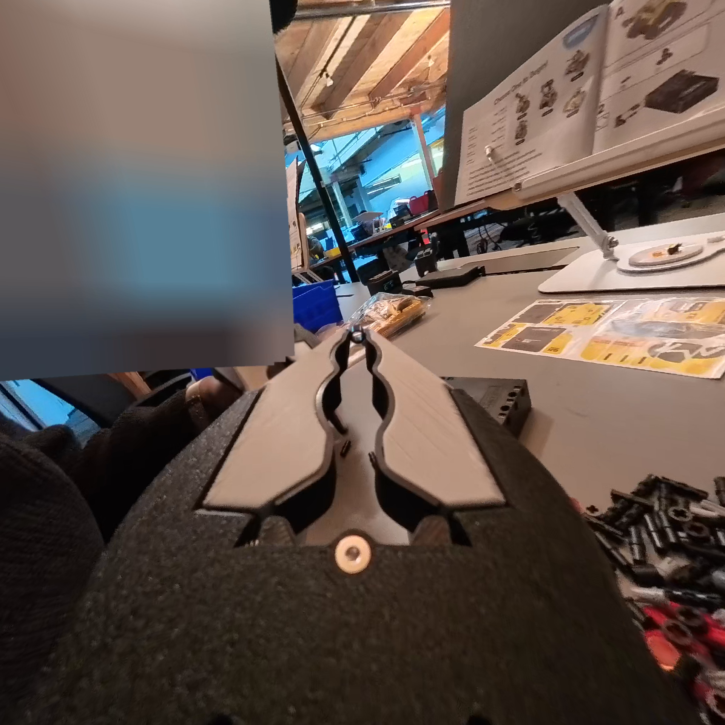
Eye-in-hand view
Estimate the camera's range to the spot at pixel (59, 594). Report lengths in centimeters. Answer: around 18.5 cm
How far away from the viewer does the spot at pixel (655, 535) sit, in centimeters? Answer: around 13.1 cm
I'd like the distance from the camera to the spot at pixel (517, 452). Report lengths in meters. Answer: around 0.076 m
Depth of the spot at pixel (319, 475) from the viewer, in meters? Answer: around 0.069 m
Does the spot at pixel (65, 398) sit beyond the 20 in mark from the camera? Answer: yes
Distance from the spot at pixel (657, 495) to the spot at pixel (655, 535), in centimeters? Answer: around 2.5 cm
